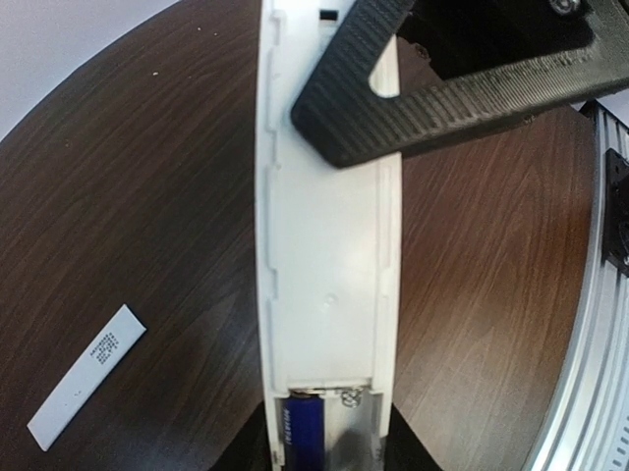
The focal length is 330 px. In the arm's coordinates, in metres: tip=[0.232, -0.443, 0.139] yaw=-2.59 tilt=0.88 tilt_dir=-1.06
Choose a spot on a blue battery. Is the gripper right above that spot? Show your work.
Blue battery: at (299, 432)
Spot straight below the gripper: (326, 416)
Error right in the picture ≈ -0.007 m
Error up in the picture ≈ -0.002 m
Picture right, in the arm's axes = (cos(yaw), sin(yaw)) = (cos(-2.59), sin(-2.59)) = (-0.852, -0.524)
Picture up, in the arm's axes = (-sin(yaw), cos(yaw)) = (0.524, -0.852)
Move = error right · picture right + error up · picture up = -0.007 · (-0.852, -0.524) + (-0.002) · (0.524, -0.852) = (0.005, 0.005) m
Goal = tip + move = (0.232, -0.443) + (0.005, 0.005) = (0.237, -0.438) m
Distance to move = √(0.005² + 0.005²) = 0.007 m
Lined up (within 0.02 m)? 0.007 < 0.02, so yes
